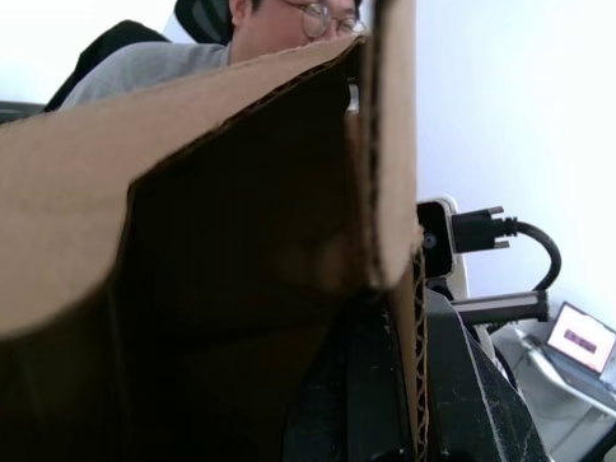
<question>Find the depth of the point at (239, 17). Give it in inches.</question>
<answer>around 32.7 in</answer>
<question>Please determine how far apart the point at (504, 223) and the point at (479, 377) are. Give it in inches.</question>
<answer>around 7.5 in</answer>
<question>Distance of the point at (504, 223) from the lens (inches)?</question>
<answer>around 9.4 in</answer>
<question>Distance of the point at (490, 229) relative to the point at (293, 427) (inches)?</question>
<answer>around 7.8 in</answer>
